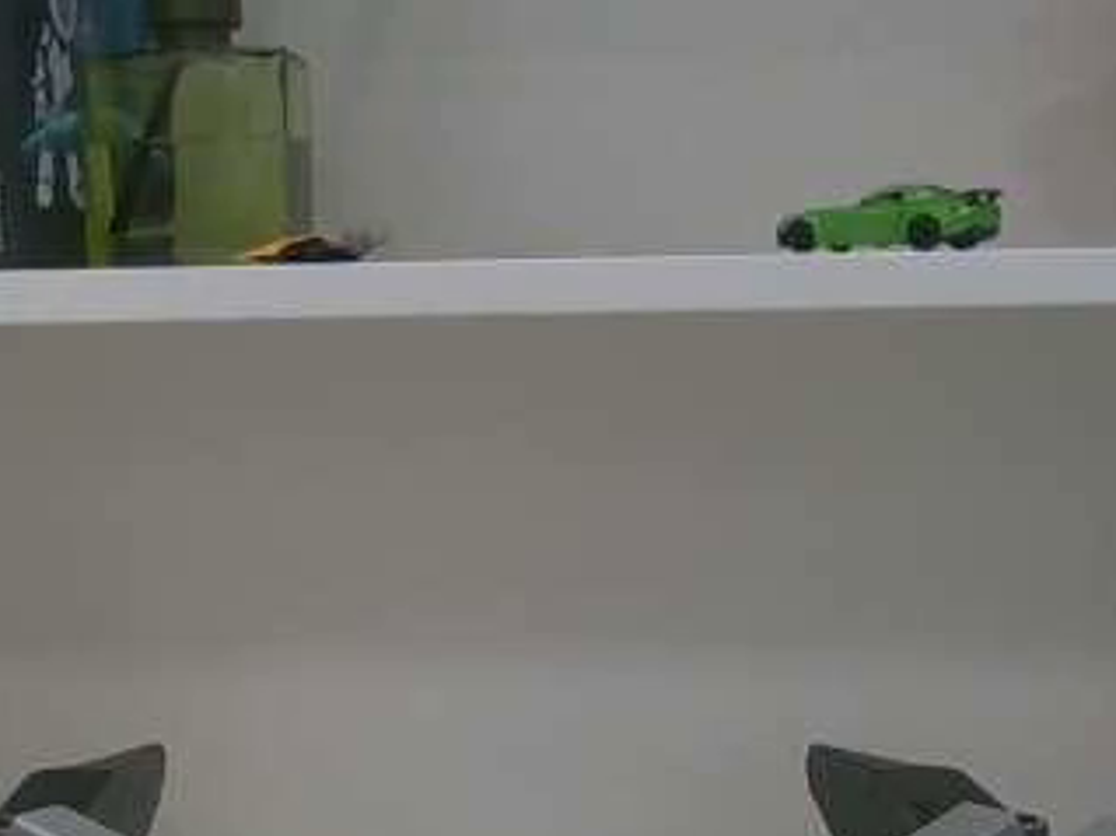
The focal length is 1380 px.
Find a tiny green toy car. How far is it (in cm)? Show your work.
Position in the image: (893, 225)
Opposite edges: (781, 222), (1001, 216)
Apparent span = sqrt((1001 - 781)^2 + (222 - 216)^2) = 220 px
True span: about 7.9 cm
Depth = focal length * true span / apparent span = 1380 * 7.9 / 220 = 49.6 cm
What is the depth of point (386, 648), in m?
0.72
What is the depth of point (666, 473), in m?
0.70
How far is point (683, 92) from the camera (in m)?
0.67
